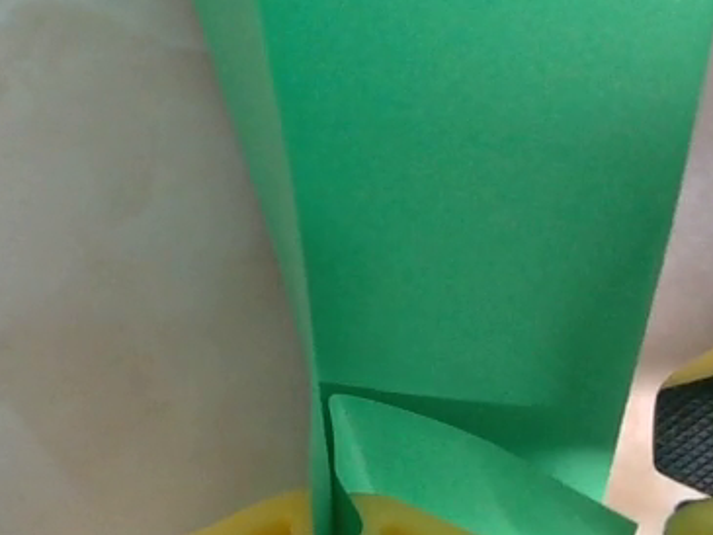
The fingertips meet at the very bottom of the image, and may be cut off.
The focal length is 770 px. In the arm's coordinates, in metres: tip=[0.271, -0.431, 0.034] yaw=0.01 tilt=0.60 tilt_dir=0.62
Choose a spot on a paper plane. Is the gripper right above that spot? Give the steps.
Paper plane: at (501, 129)
Going straight down, the gripper lands at: (279, 483)
Offset right in the picture ≈ 0.015 m
Offset up in the picture ≈ 0.049 m
Picture right, in the arm's axes = (cos(yaw), sin(yaw)) = (cos(0.01), sin(0.01)) = (1.000, 0.010)
Picture up, in the arm's axes = (-sin(yaw), cos(yaw)) = (-0.010, 1.000)
Move = offset right × picture right + offset up × picture up = 0.015 × (1.000, 0.010) + 0.049 × (-0.010, 1.000) = (0.015, 0.049) m
Target = tip + move = (0.271, -0.431) + (0.015, 0.049) = (0.286, -0.382) m
Length of the move = √(0.015² + 0.049²) = 0.051 m
Lined up (within 0.02 m)? 0.051 ≥ 0.02, so no
